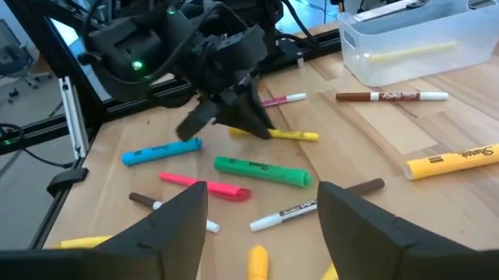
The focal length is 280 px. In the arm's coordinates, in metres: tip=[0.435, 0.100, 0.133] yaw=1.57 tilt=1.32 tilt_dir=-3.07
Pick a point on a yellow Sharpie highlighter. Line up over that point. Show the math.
Yellow Sharpie highlighter: pixel (260, 260)
Where the gripper would land: below the image
Error right in the image ~ -0.026 m
Error up in the image ~ 0.051 m
Image right, in the arm's axes = (cos(yaw), sin(yaw)) = (cos(1.57), sin(1.57)) = (0.001, 1.000)
Image up, in the arm's axes = (-sin(yaw), cos(yaw)) = (-1.000, 0.001)
Move = error right * image right + error up * image up = -0.026 * (0.001, 1.000) + 0.051 * (-1.000, 0.001) = (-0.051, -0.026) m
Target = tip + move = (0.435, 0.100) + (-0.051, -0.026) = (0.384, 0.074) m
Length of the move = sqrt((-0.051)**2 + (-0.026)**2) = 0.057 m
Already lined up (within 0.02 m)? 0.057 >= 0.02, so no
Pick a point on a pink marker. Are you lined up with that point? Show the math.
Pink marker: pixel (228, 191)
Where the gripper would land: below the image
Error right in the image ~ -0.057 m
Error up in the image ~ 0.140 m
Image right, in the arm's axes = (cos(yaw), sin(yaw)) = (cos(1.57), sin(1.57)) = (0.001, 1.000)
Image up, in the arm's axes = (-sin(yaw), cos(yaw)) = (-1.000, 0.001)
Move = error right * image right + error up * image up = -0.057 * (0.001, 1.000) + 0.140 * (-1.000, 0.001) = (-0.140, -0.057) m
Target = tip + move = (0.435, 0.100) + (-0.140, -0.057) = (0.295, 0.043) m
Length of the move = sqrt((-0.140)**2 + (-0.057)**2) = 0.151 m
Lined up (within 0.02 m)? 0.151 >= 0.02, so no
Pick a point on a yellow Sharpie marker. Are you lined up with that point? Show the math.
Yellow Sharpie marker: pixel (278, 134)
Where the gripper would land: below the image
Error right in the image ~ 0.008 m
Error up in the image ~ 0.232 m
Image right, in the arm's axes = (cos(yaw), sin(yaw)) = (cos(1.57), sin(1.57)) = (0.001, 1.000)
Image up, in the arm's axes = (-sin(yaw), cos(yaw)) = (-1.000, 0.001)
Move = error right * image right + error up * image up = 0.008 * (0.001, 1.000) + 0.232 * (-1.000, 0.001) = (-0.232, 0.008) m
Target = tip + move = (0.435, 0.100) + (-0.232, 0.008) = (0.203, 0.108) m
Length of the move = sqrt((-0.232)**2 + 0.008**2) = 0.232 m
Lined up (within 0.02 m)? 0.232 >= 0.02, so no
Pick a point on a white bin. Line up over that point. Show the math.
White bin: pixel (434, 38)
Where the gripper would land: below the image
Error right in the image ~ 0.236 m
Error up in the image ~ 0.302 m
Image right, in the arm's axes = (cos(yaw), sin(yaw)) = (cos(1.57), sin(1.57)) = (0.001, 1.000)
Image up, in the arm's axes = (-sin(yaw), cos(yaw)) = (-1.000, 0.001)
Move = error right * image right + error up * image up = 0.236 * (0.001, 1.000) + 0.302 * (-1.000, 0.001) = (-0.302, 0.236) m
Target = tip + move = (0.435, 0.100) + (-0.302, 0.236) = (0.133, 0.336) m
Length of the move = sqrt((-0.302)**2 + 0.236**2) = 0.383 m
Already lined up (within 0.02 m)? 0.383 >= 0.02, so no
